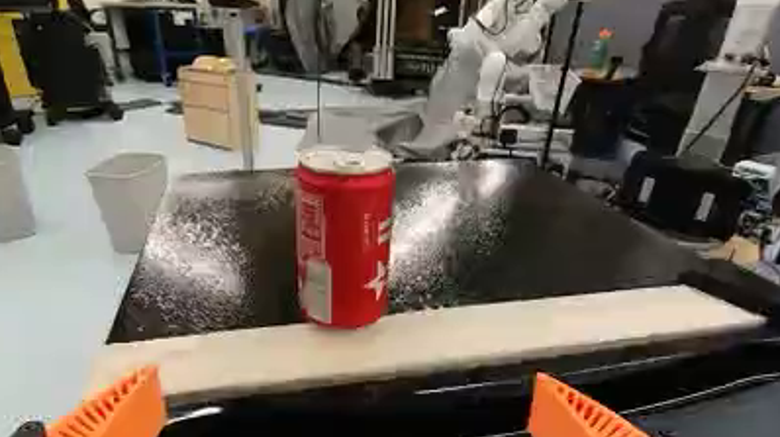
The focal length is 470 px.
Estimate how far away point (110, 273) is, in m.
1.925
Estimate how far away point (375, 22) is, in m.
5.393
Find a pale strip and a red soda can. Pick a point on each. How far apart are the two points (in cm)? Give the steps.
Pale strip: at (490, 334), depth: about 29.9 cm
Red soda can: at (345, 242), depth: about 26.3 cm
Difference in the image plane: about 10.8 cm
Depth difference = 29.9 - 26.3 = 3.6 cm
Distance = sqrt(difference in the image plane^2 + depth difference^2) = sqrt(10.8^2 + 3.6^2) = 11.4 cm
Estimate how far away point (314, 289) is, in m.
0.284
